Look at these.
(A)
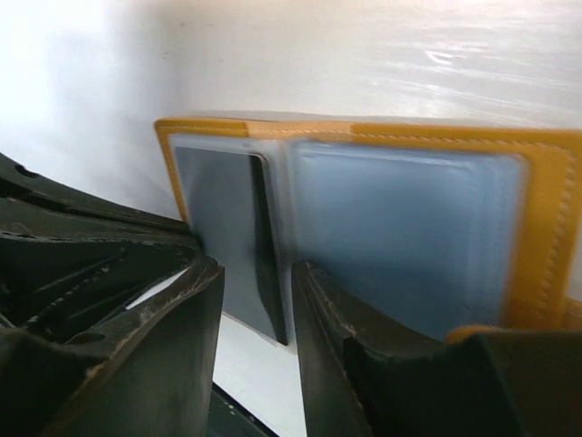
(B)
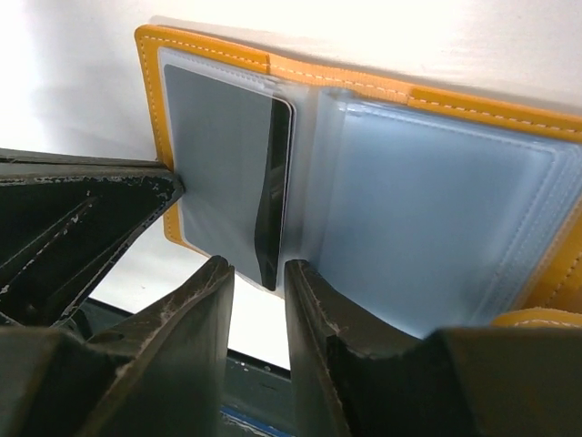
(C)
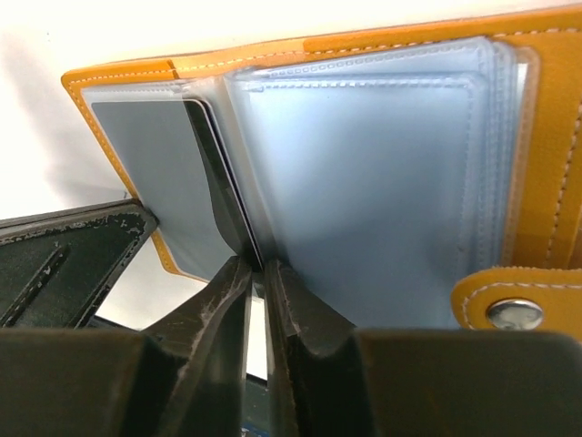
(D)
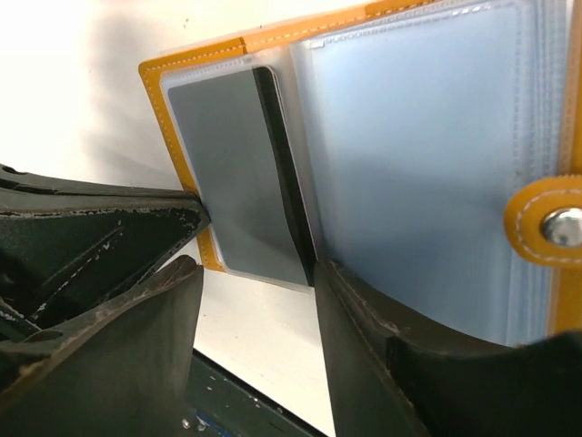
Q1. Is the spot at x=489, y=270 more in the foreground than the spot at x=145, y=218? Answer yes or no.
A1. yes

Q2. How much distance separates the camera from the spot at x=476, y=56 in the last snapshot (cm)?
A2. about 9.9 cm

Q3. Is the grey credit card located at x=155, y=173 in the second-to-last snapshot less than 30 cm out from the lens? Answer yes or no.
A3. yes

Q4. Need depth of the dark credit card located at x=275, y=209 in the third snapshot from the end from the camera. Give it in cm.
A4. about 15.1 cm

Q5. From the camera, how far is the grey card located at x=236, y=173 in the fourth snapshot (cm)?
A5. about 16.0 cm

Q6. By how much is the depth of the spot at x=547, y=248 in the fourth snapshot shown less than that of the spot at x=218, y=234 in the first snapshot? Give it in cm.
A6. 7.9 cm

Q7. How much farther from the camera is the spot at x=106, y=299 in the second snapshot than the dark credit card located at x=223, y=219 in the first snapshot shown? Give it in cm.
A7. 10.1 cm

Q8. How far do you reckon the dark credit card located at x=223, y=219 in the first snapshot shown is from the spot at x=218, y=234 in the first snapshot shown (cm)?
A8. about 0.9 cm

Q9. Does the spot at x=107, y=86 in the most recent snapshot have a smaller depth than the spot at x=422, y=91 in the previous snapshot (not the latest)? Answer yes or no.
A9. no

